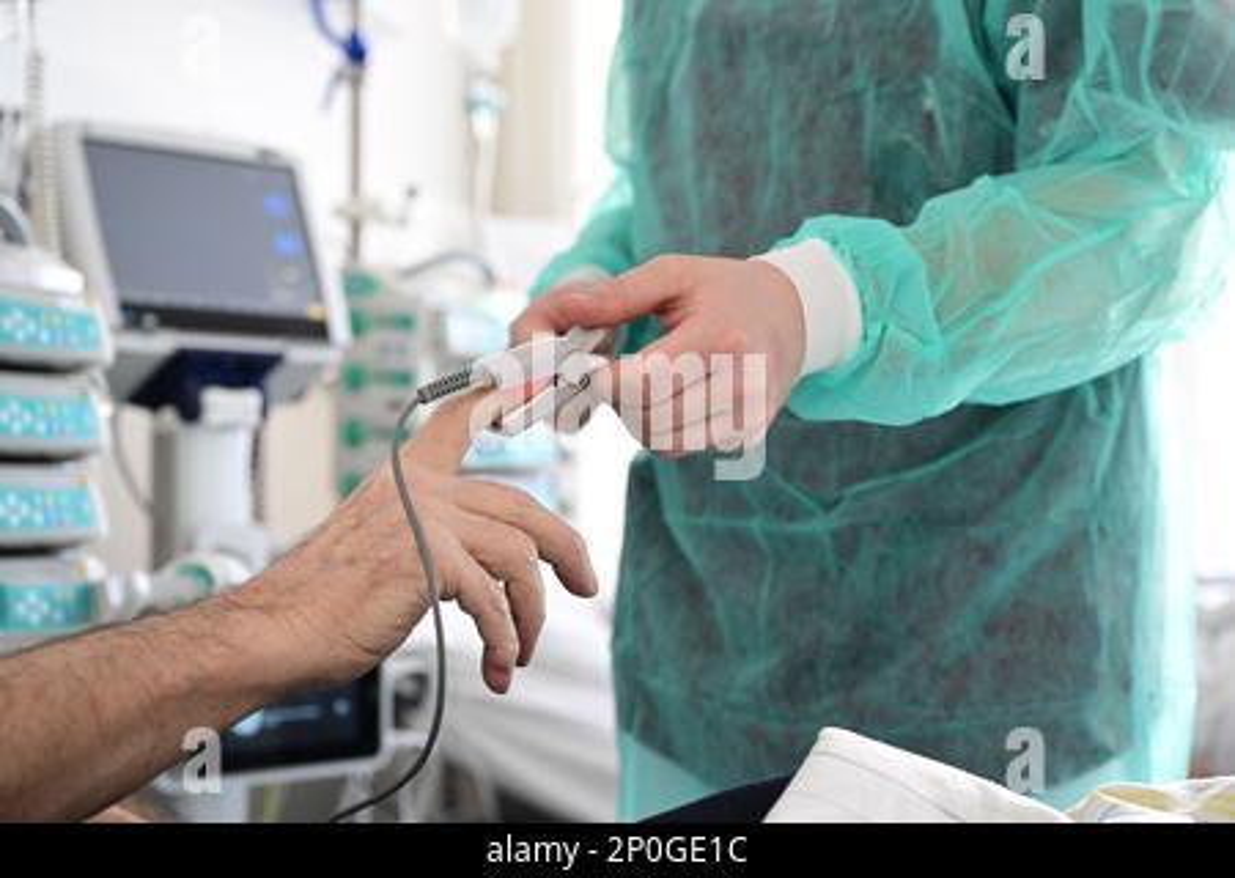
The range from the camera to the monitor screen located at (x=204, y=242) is 2.26 m.
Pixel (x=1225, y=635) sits 2.72 m from the camera.
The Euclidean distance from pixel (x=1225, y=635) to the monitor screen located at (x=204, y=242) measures 1.38 m.
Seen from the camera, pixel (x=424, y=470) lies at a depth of 1.30 m.
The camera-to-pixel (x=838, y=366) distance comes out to 1.36 m.
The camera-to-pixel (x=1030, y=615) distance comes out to 1.47 m.
